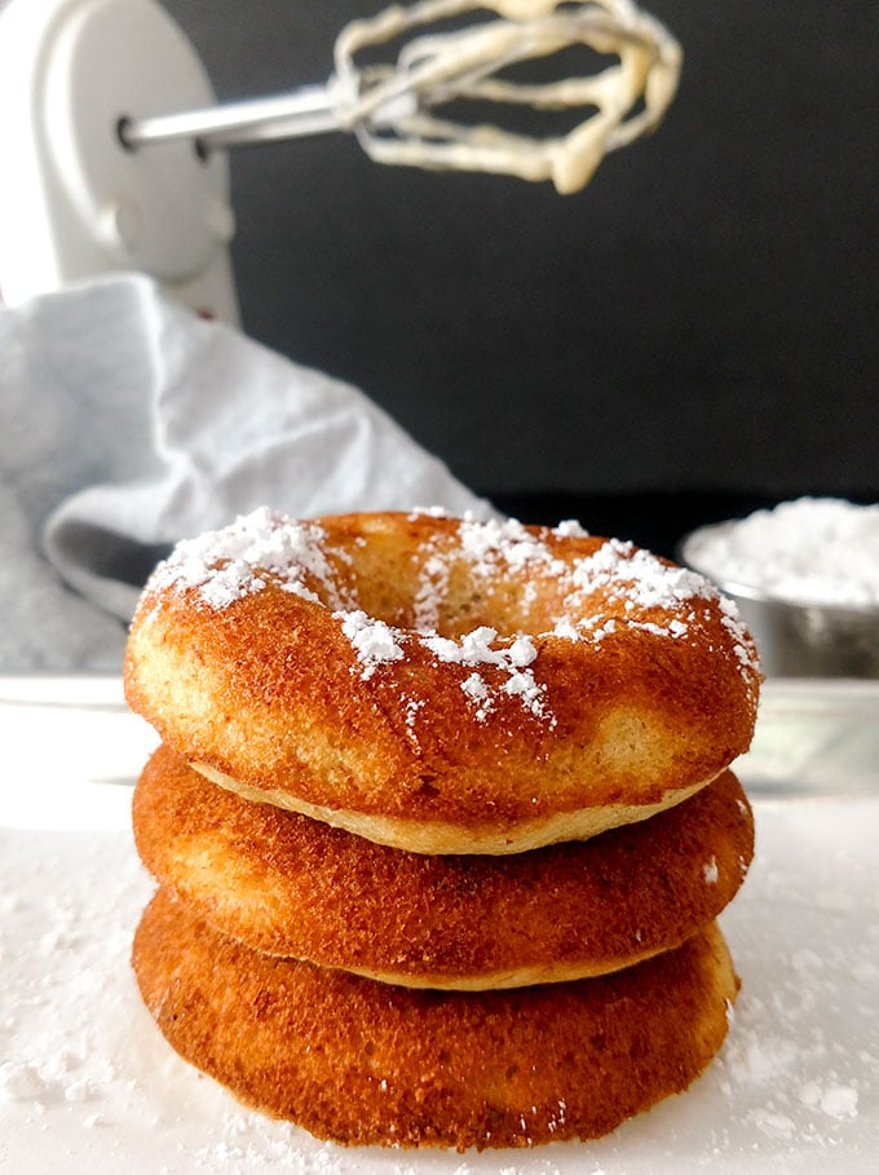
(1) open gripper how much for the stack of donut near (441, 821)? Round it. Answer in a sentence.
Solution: The physical width of the stack of donut near (441, 821) comes out to 9 centimeters.
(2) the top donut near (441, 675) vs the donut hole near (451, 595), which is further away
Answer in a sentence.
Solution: Of the top donut near (441, 675) and the donut hole near (451, 595), the more distant from the viewpoint is the donut hole.
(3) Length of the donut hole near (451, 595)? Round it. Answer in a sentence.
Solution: The actual length of the donut hole near (451, 595) is close to 3 centimeters.
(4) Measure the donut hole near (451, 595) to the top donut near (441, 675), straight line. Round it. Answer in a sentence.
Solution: The vector from the donut hole near (451, 595) to the top donut near (441, 675) has a length of 5 centimeters.
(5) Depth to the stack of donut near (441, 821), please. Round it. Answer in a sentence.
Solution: The distance between the camera and the stack of donut near (441, 821) comes out to 20 centimeters.
